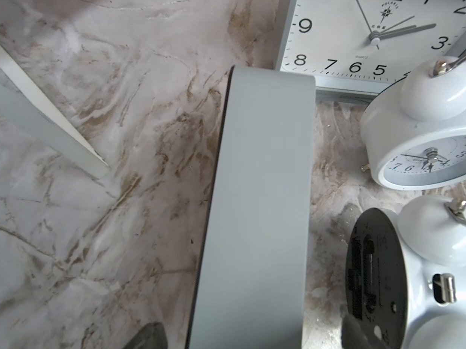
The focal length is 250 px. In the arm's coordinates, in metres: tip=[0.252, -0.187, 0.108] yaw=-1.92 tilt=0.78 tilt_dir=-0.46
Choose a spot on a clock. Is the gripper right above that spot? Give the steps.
Clock: at (370, 15)
Going straight down, the gripper lands at: (255, 333)
Gap right in the picture: about 0.082 m
Gap up in the picture: about 0.177 m
Picture right, in the arm's axes = (cos(yaw), sin(yaw)) = (cos(-1.92), sin(-1.92)) = (-0.342, -0.940)
Picture up, in the arm's axes = (-sin(yaw), cos(yaw)) = (0.940, -0.342)
Move = gap right * picture right + gap up * picture up = 0.082 * (-0.342, -0.940) + 0.177 * (0.940, -0.342) = (0.138, -0.138) m
New position = tip + move = (0.252, -0.187) + (0.138, -0.138) = (0.390, -0.325) m
Distance to move = sqrt(0.138^2 + (-0.138)^2) = 0.195 m
Lined up (within 0.02 m)? 0.195 >= 0.02, so no
